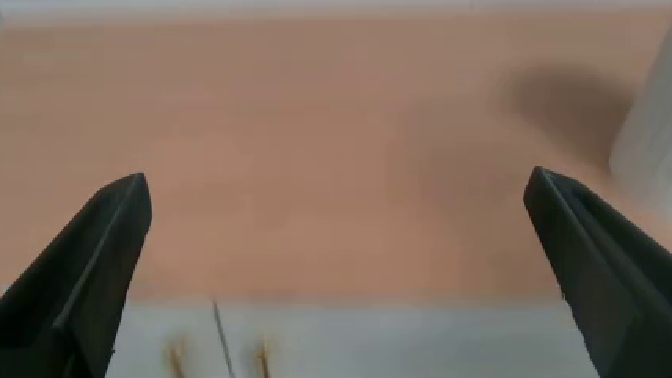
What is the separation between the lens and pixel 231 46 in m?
0.739

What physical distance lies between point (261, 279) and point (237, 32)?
0.497m

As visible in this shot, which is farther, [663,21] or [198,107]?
[663,21]

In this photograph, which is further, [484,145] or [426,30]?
[426,30]

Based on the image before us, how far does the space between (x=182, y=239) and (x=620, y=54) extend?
2.101 feet

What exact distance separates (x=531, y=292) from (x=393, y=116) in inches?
10.49

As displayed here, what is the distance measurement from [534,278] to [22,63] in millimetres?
700

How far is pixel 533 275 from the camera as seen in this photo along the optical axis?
0.412 metres

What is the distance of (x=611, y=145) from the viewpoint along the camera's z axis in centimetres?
55.7

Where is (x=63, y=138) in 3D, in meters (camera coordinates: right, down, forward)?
(-0.300, -0.056, 0.548)

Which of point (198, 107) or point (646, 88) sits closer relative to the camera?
point (646, 88)

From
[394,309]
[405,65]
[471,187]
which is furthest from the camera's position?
[405,65]

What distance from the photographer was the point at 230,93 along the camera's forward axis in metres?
0.630

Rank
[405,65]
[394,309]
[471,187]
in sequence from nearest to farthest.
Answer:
[394,309]
[471,187]
[405,65]

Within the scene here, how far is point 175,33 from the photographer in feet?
2.533

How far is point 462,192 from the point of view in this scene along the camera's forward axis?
1.611 ft

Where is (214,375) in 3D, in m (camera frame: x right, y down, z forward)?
(-0.118, 0.180, 0.482)

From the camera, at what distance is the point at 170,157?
1.722 feet

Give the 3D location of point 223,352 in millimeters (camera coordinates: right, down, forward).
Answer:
(-101, 146, 448)

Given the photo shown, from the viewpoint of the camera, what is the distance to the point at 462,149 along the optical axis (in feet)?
1.788

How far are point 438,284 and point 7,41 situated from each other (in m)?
0.735

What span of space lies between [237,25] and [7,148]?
0.391 m

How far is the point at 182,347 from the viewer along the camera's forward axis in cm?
43.9
